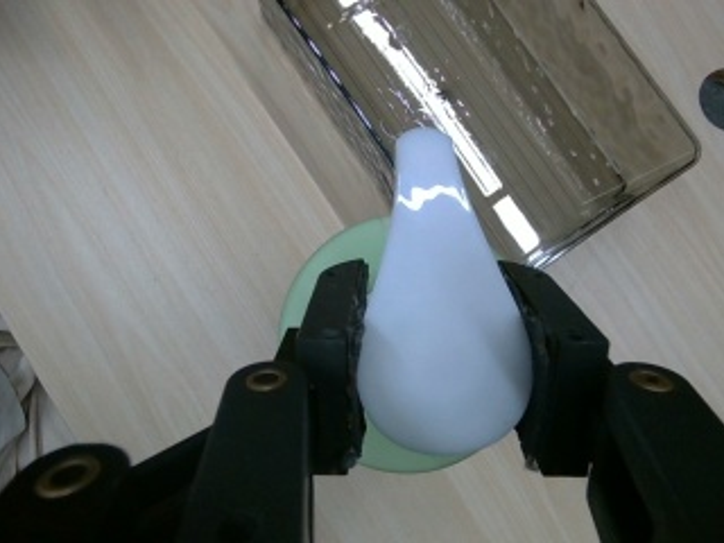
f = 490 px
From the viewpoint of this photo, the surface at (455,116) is 34.7 centimetres away.
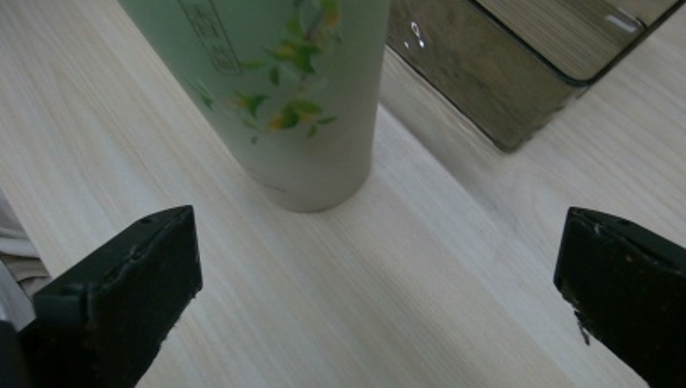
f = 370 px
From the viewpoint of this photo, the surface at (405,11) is 21.7 centimetres away.
